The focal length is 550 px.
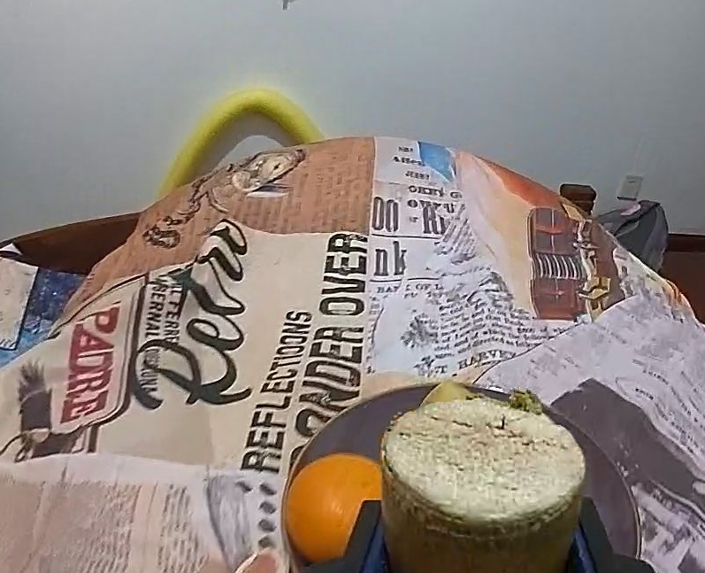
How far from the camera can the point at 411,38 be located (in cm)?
139.6

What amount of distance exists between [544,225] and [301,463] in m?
0.454

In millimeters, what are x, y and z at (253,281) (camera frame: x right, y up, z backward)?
(-98, 7, -533)

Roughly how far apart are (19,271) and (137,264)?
16.16 inches

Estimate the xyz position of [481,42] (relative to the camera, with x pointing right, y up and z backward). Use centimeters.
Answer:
(32.7, 70.9, -142.0)

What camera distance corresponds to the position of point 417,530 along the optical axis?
0.089m

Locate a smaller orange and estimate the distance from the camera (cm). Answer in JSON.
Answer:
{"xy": [328, 505], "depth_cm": 23.1}

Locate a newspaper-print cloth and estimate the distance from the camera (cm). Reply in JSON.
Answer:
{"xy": [302, 336], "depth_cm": 46.2}

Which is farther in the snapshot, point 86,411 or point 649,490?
point 86,411

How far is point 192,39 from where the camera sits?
1306mm

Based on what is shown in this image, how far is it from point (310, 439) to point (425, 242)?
31.2 cm

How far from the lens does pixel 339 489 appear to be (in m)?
0.237

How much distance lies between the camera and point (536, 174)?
65.83 inches

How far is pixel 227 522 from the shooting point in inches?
10.69

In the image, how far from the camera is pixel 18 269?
0.841 m

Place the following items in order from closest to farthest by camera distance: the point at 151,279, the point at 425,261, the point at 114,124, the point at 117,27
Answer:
the point at 151,279 → the point at 425,261 → the point at 117,27 → the point at 114,124

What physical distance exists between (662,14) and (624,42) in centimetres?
17.4

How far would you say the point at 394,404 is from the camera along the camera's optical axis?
1.103ft

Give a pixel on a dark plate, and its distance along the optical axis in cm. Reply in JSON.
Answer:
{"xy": [612, 483], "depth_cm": 27.4}

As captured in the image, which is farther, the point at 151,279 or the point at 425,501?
the point at 151,279
